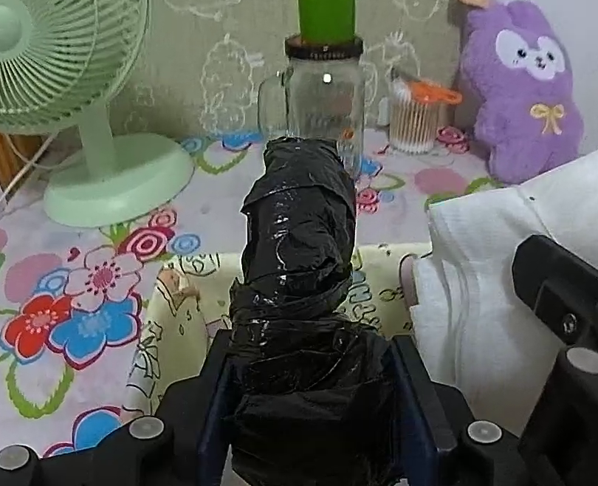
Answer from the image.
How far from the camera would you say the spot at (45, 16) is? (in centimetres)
25.3 centimetres
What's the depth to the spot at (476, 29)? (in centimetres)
44.2 centimetres
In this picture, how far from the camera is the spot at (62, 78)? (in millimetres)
292 millimetres
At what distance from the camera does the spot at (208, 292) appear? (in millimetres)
220 millimetres
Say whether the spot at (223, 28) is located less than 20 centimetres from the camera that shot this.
No
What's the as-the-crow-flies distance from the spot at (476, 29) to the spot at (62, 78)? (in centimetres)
42.3 centimetres
